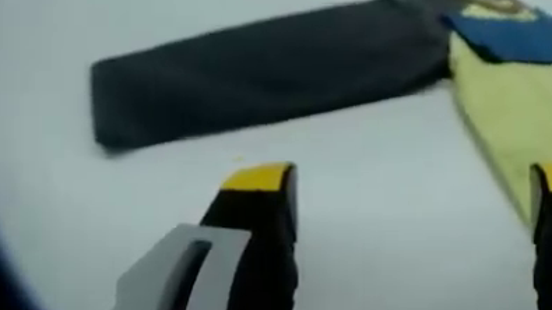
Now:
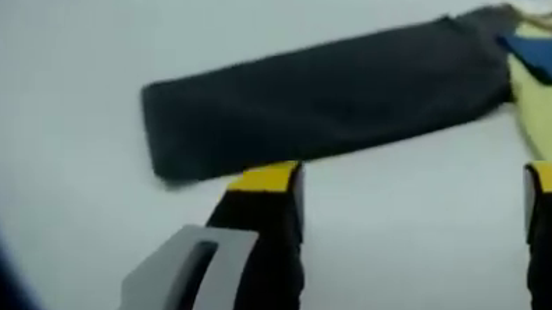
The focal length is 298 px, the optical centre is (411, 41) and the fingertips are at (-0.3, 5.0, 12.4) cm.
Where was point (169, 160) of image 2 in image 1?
[112, 130]
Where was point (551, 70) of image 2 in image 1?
[495, 48]
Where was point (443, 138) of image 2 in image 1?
[374, 111]
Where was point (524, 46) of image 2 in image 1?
[469, 25]
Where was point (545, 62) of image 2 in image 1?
[490, 40]
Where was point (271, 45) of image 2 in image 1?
[216, 22]
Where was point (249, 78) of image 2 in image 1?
[193, 54]
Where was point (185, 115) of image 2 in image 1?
[130, 89]
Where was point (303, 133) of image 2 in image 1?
[239, 105]
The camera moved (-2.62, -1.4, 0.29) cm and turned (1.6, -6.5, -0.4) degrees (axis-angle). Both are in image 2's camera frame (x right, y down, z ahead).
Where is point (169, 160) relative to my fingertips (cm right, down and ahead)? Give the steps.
In image 1: (112, 130)
Lens distortion: too large to triangulate
Depth by eye ≈ 12.2 cm
Right of the camera ≈ -14.4 cm
Down from the camera ≈ 7.1 cm
From the fingertips = (right, down, depth) - fingertips = (-14.4, 7.1, 12.2) - (-0.3, 5.0, 12.4) = (-14.1, 2.1, -0.2) cm
Between the fingers? no
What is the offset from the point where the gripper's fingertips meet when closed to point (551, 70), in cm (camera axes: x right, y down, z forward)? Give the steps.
In image 1: (495, 48)
Lens distortion: too large to triangulate
Depth by eye ≈ 31.3 cm
Right of the camera ≈ 16.0 cm
Down from the camera ≈ 3.3 cm
From the fingertips = (right, down, depth) - fingertips = (16.0, 3.3, 31.3) - (-0.3, 5.0, 12.4) = (16.3, -1.7, 18.9) cm
Between the fingers? no
